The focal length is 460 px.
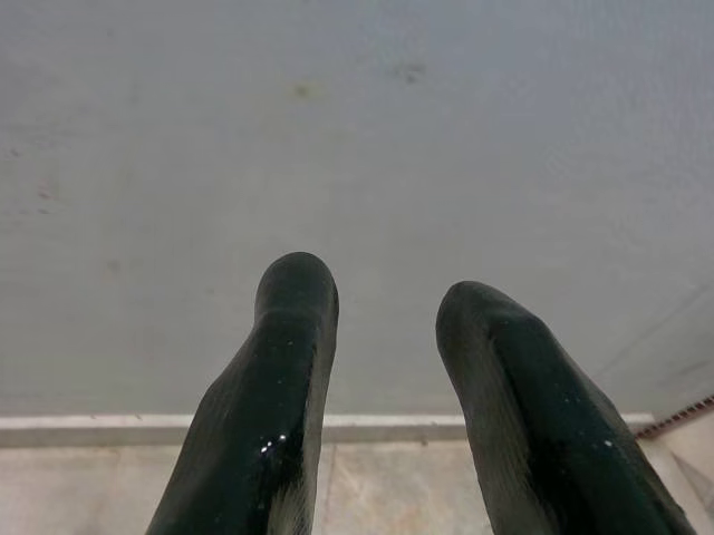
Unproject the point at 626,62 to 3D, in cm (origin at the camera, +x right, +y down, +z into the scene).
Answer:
(19.0, -14.8, 31.8)

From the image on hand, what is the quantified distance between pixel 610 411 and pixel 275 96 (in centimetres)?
29.3

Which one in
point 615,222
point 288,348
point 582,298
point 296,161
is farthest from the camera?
point 582,298

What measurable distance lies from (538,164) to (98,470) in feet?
2.412

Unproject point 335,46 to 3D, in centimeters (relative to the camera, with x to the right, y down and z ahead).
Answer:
(-1.5, -14.2, 28.5)

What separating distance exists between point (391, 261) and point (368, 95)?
0.177 meters

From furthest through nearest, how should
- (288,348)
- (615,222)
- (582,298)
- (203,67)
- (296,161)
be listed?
1. (582,298)
2. (615,222)
3. (296,161)
4. (203,67)
5. (288,348)

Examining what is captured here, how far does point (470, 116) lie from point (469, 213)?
0.100m

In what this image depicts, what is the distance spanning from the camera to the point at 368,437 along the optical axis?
31.45 inches

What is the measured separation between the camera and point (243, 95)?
0.989 feet

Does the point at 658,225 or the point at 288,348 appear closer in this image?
the point at 288,348

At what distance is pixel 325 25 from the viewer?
274mm

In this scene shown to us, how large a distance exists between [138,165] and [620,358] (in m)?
0.715

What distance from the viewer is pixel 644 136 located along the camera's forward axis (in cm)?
37.0

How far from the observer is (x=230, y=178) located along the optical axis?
1.158 feet

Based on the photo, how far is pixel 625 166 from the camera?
39.1 cm

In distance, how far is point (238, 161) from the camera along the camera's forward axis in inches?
13.42

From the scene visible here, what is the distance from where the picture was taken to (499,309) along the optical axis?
0.080 metres

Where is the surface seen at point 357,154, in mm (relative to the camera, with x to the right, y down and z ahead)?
(-1, -89, 349)

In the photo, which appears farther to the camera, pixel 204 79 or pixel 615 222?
pixel 615 222

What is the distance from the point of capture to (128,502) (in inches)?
26.39

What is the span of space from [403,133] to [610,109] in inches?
6.43

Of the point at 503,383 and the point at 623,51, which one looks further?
the point at 623,51
